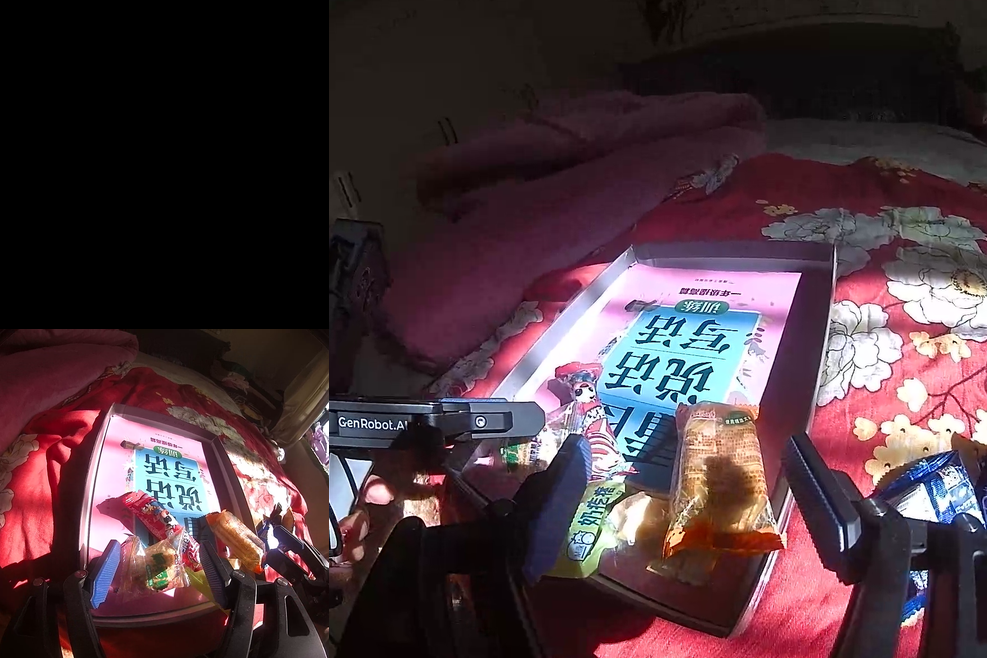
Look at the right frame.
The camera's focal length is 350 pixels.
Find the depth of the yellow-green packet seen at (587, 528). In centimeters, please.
14.2cm.

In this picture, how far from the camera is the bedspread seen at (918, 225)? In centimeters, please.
30.7cm.

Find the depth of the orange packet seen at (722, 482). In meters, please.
0.129m.

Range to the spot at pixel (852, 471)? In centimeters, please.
14.8cm.

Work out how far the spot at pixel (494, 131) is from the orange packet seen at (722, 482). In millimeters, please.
894mm.

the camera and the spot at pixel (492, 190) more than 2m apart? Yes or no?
No.

